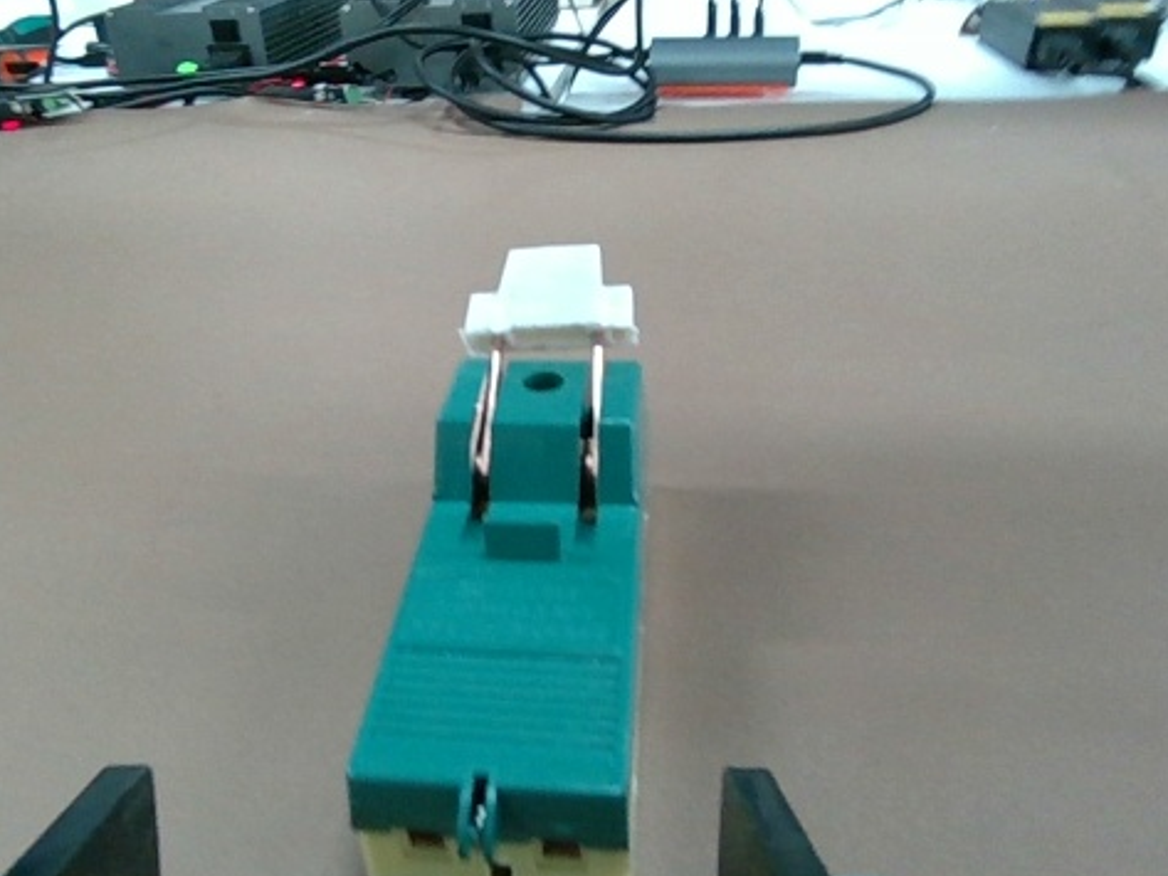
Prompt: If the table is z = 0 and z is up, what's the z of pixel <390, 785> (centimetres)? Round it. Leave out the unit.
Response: 3

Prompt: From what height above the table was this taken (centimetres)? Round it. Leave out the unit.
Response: 15

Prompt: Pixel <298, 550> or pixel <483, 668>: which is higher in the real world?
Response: pixel <483, 668>

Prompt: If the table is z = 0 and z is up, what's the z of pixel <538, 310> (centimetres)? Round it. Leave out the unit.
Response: 5

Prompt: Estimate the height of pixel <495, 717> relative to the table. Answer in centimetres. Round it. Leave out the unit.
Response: 3

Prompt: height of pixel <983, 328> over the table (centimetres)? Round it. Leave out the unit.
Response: 0

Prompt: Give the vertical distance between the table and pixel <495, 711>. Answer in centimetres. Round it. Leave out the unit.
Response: 3

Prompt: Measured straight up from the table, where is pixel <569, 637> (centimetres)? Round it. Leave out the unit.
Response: 3

